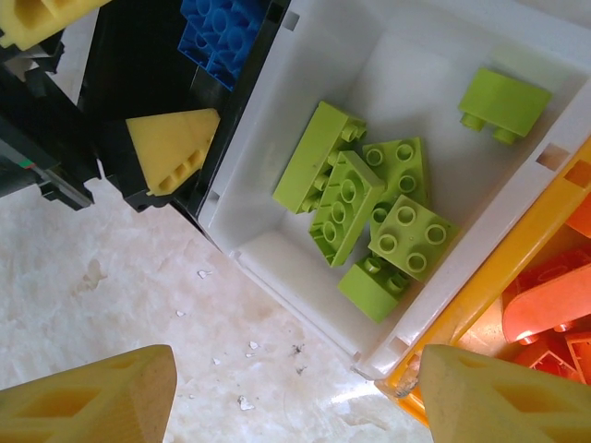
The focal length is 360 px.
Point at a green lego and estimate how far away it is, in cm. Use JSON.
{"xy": [331, 133], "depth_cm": 19.6}
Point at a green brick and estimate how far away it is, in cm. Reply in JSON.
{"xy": [354, 189], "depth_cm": 19.5}
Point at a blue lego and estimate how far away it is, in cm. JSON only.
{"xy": [218, 37], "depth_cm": 21.2}
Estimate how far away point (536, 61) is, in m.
0.12
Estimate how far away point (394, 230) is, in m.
0.18
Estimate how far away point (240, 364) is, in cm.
30.2
